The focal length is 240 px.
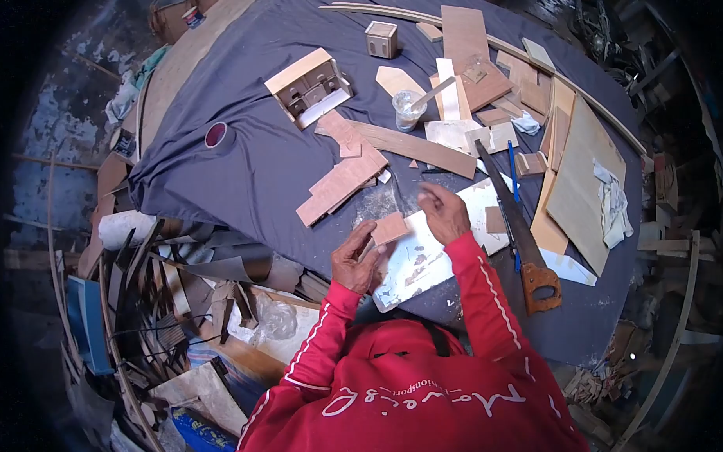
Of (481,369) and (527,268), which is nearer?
(481,369)

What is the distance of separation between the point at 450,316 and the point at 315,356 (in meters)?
0.306

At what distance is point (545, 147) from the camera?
0.455 metres

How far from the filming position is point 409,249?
489 millimetres

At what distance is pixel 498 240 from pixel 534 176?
0.213m

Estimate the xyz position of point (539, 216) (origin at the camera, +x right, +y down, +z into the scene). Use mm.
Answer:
(415, -26, 450)

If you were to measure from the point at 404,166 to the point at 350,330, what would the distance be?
0.389 m

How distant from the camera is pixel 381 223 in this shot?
16.43 inches

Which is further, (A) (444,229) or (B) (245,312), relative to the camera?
(B) (245,312)

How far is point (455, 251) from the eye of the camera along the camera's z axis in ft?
1.142

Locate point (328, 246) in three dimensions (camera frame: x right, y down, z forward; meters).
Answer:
(-0.074, 0.046, 0.526)

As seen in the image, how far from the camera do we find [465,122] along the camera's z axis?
501 mm

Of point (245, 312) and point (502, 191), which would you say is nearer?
point (502, 191)

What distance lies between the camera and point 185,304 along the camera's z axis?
90.2 centimetres

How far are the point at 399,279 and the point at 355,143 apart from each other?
30.8 cm

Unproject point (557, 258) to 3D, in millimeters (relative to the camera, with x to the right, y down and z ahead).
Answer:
(480, 74, 440)

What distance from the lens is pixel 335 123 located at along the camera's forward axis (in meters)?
0.530

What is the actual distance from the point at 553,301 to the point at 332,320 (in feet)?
1.712

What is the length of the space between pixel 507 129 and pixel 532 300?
1.377 ft

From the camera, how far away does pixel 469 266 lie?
330mm

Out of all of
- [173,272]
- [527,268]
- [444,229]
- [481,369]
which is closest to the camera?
[481,369]

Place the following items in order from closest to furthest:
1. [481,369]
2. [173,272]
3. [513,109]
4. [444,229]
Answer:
[481,369]
[444,229]
[513,109]
[173,272]

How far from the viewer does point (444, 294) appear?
48.9cm
